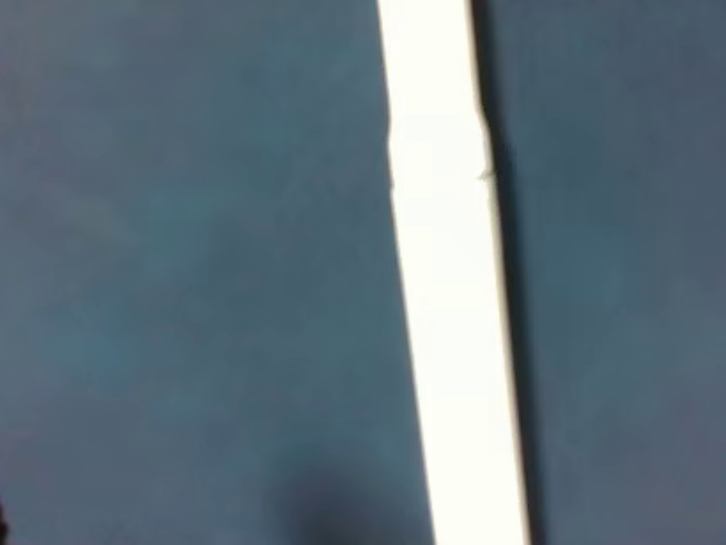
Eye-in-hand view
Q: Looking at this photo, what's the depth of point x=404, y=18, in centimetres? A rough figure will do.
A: 16 centimetres
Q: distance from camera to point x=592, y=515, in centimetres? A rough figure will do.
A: 19 centimetres
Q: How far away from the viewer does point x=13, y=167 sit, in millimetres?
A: 185 millimetres
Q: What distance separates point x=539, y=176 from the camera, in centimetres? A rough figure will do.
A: 18 centimetres
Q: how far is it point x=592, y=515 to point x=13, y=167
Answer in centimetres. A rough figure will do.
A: 12 centimetres
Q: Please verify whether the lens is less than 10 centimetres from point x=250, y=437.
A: no
